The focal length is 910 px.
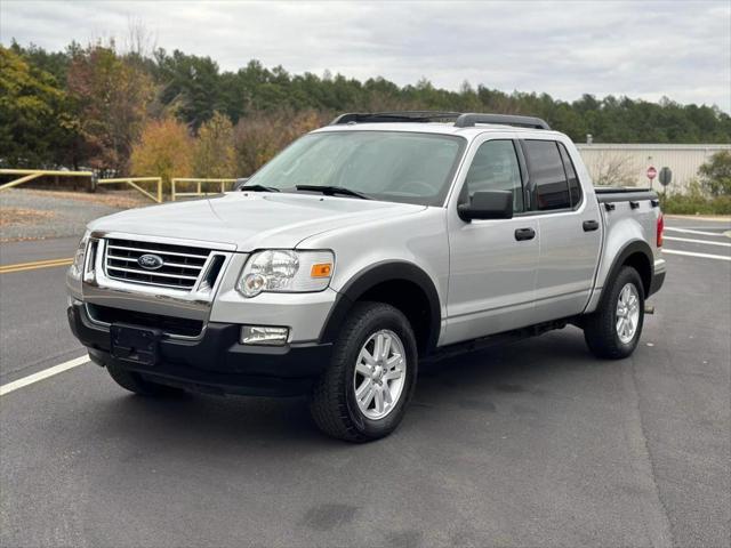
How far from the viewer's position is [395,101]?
65.8 m

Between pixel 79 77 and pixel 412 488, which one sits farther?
pixel 79 77

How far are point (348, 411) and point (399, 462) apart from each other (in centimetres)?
39

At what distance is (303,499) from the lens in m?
4.38

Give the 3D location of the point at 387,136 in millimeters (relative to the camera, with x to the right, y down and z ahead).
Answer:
(157, -970, 6434)

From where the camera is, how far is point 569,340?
8703 mm

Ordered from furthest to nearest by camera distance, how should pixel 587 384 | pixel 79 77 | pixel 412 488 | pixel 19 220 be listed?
pixel 79 77 → pixel 19 220 → pixel 587 384 → pixel 412 488

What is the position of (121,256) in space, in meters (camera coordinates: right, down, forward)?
(-1.35, -0.10, 5.07)

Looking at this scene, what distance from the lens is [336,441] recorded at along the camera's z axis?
17.3ft

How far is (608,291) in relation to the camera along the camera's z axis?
7.45 m

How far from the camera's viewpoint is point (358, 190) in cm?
598

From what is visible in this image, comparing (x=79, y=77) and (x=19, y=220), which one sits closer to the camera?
(x=19, y=220)

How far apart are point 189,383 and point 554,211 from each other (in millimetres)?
3231

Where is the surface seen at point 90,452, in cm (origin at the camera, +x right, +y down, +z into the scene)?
(-150, 98, 499)

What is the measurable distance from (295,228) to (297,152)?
2.06 m

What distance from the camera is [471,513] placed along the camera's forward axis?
14.0 feet

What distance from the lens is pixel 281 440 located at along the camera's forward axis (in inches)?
208

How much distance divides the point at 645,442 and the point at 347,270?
2125mm

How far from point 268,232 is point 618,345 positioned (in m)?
4.03

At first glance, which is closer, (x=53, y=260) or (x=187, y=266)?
(x=187, y=266)

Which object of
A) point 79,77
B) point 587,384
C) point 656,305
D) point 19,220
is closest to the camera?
point 587,384

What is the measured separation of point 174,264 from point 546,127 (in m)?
3.75

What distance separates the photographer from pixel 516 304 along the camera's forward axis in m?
6.37
